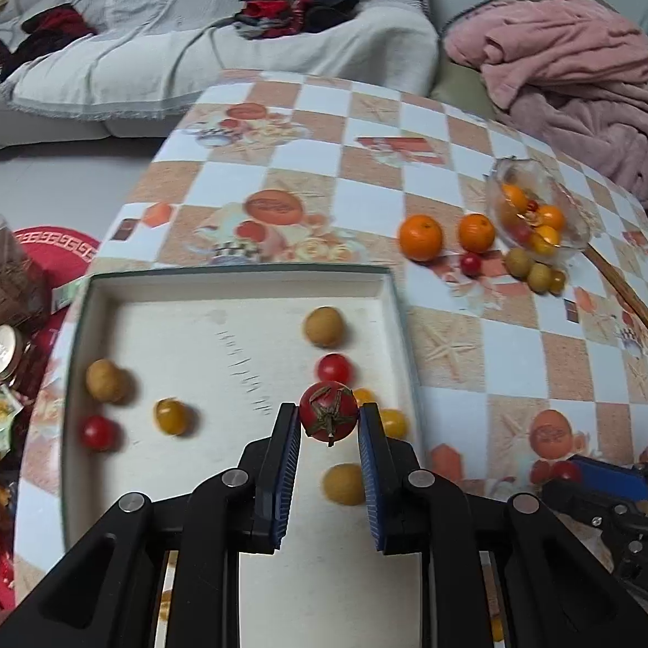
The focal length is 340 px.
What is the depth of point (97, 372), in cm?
17.2
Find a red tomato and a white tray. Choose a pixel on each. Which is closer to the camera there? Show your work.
Red tomato: pixel (327, 407), depth ≈ 10.7 cm
White tray: pixel (216, 340), depth ≈ 21.9 cm
Depths: 10.7 < 21.9
Answer: red tomato
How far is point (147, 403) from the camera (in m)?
0.193
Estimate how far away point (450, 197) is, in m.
0.323
